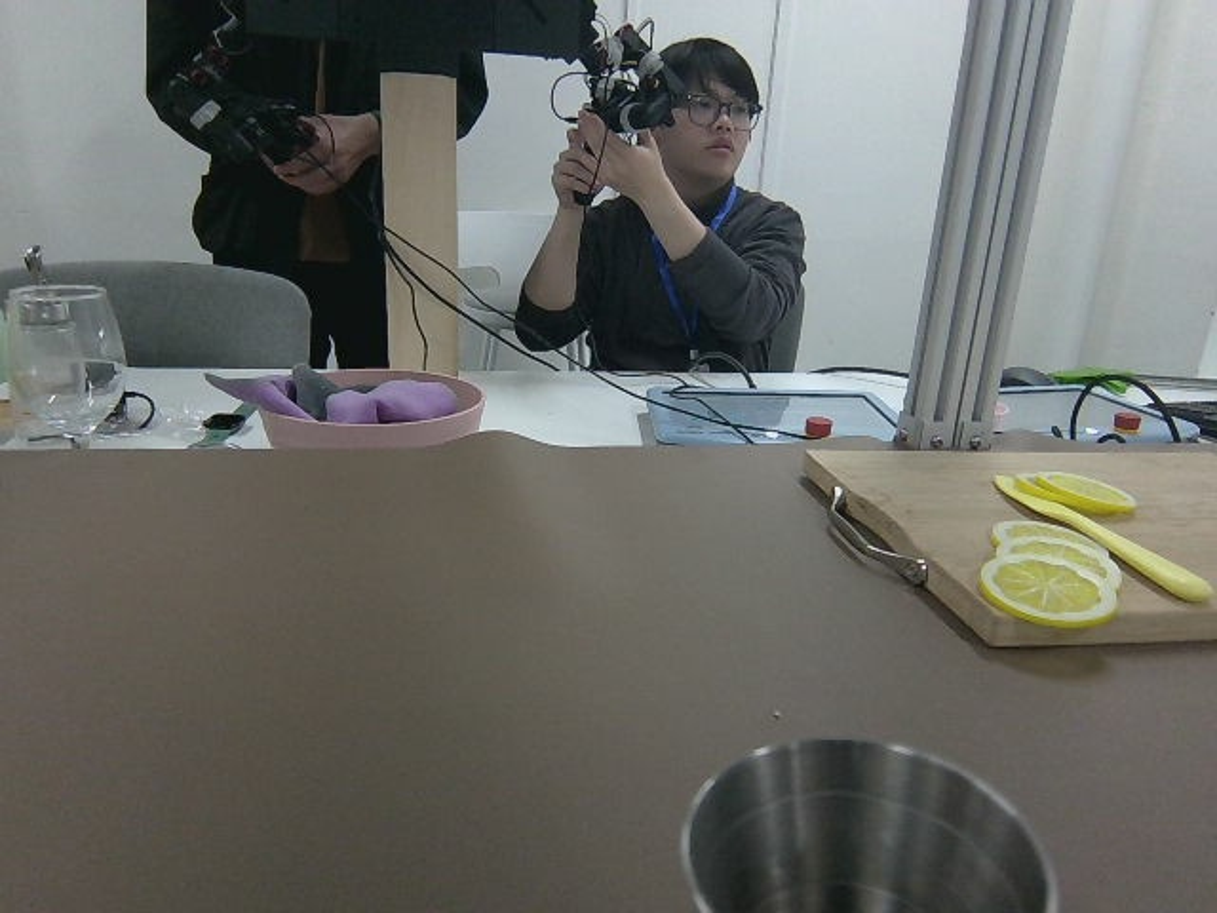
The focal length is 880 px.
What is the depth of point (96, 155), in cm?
214.3
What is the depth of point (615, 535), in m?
0.51
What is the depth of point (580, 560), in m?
0.47
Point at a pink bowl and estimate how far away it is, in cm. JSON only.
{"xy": [289, 432], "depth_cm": 70.8}
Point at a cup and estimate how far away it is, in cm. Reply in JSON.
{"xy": [839, 841], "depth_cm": 23.9}
